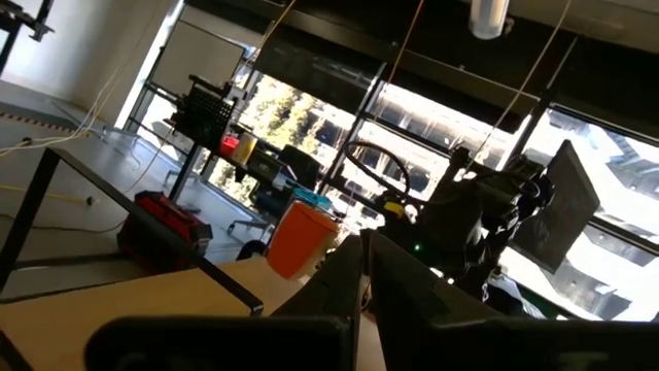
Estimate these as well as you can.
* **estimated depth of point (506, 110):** 3.0 metres
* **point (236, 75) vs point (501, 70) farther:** point (236, 75)
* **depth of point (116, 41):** 3.6 metres
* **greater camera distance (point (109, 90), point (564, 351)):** point (109, 90)
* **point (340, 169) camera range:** 3.5 metres
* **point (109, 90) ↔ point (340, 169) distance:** 2.8 metres
